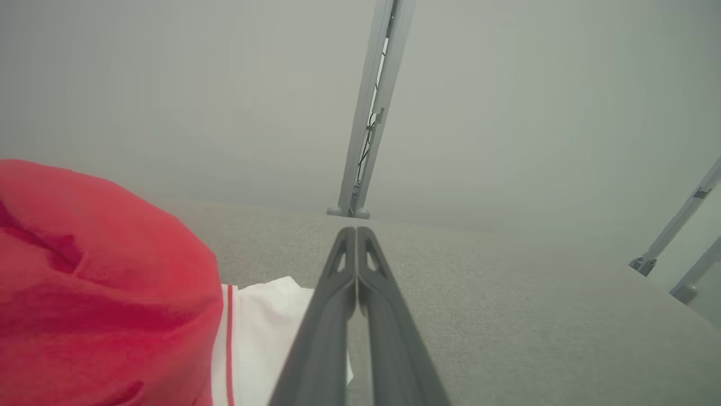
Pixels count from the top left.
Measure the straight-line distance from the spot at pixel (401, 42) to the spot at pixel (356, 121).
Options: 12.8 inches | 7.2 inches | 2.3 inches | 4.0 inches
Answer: 7.2 inches
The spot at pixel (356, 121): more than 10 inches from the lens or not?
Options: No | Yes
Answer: Yes
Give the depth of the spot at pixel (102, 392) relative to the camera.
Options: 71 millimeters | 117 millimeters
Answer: 117 millimeters
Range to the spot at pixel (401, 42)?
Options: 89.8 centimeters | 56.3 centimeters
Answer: 56.3 centimeters
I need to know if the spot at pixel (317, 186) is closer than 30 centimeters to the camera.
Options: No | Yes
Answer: No
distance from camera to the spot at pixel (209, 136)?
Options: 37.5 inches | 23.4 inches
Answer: 23.4 inches
